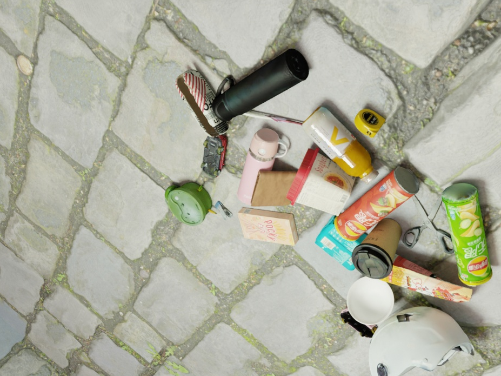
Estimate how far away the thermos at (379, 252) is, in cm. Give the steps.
Opposite edges: (386, 218), (369, 277)
True size across the view ≈ 13.7 cm
Size in pixels = √((386 − 369)² + (277 − 218)²) = 61 px
Focal length ≈ 500 px
Depth = focal length × true size / size in pixels = 500 × 13.7 / 61 = 112.3 cm
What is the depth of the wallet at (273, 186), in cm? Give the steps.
Opposite edges: (251, 205), (296, 172)
True size across the view ≈ 13.3 cm
Size in pixels = √((296 − 251)² + (205 − 172)²) = 56 px
Depth = focal length × true size / size in pixels = 500 × 13.3 / 56 = 118.8 cm
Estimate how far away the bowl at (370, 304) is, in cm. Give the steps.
Opposite edges: (369, 277), (369, 326)
True size across the view ≈ 12.1 cm
Size in pixels = 326 − 277 = 49 px
Depth = focal length × true size / size in pixels = 500 × 12.1 / 49 = 123.5 cm
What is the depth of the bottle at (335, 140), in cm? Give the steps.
Opposite edges: (310, 115), (373, 178)
True size across the view ≈ 18.9 cm
Size in pixels = √((373 − 310)² + (178 − 115)²) = 89 px
Depth = focal length × true size / size in pixels = 500 × 18.9 / 89 = 106.2 cm
